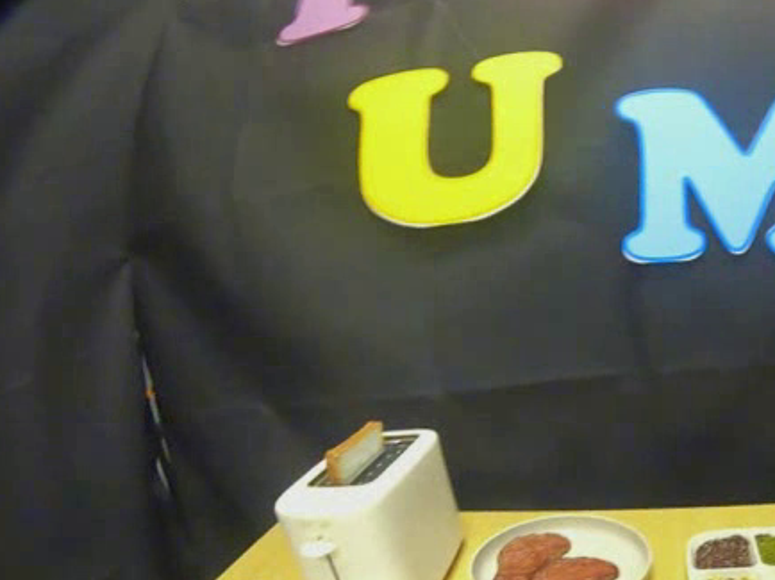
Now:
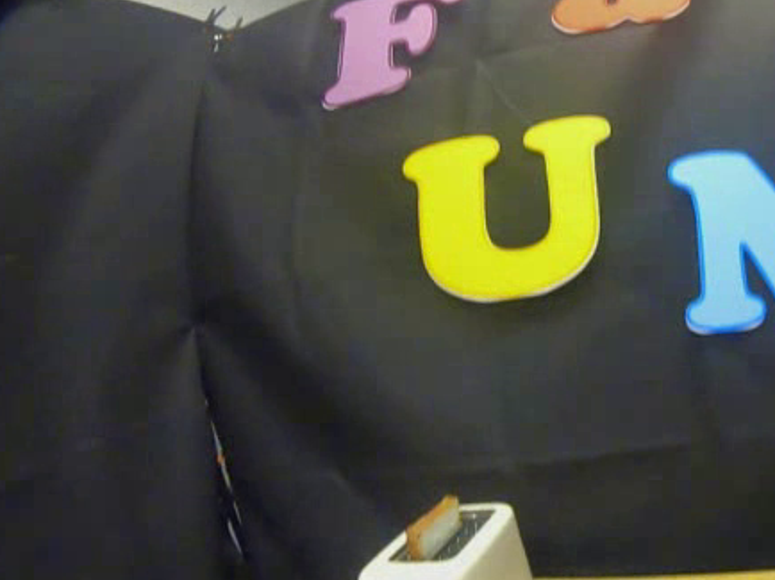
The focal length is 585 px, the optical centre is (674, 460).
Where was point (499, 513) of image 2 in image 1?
[422, 438]
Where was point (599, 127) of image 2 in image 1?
[550, 62]
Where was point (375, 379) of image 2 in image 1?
[306, 308]
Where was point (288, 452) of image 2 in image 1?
[216, 385]
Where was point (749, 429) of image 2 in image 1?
[681, 364]
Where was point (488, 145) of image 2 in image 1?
[436, 77]
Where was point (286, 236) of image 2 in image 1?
[229, 166]
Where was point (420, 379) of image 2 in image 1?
[350, 307]
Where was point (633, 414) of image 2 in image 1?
[563, 345]
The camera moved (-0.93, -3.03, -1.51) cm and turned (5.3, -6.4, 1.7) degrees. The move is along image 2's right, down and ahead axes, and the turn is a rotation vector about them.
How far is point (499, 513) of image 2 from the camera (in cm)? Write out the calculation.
In image 1: (422, 438)
Lens distortion: too large to triangulate
Depth ~ 64.3 cm
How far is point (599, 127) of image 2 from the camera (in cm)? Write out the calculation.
In image 1: (550, 62)
Lens distortion: too large to triangulate
Depth ~ 73.7 cm
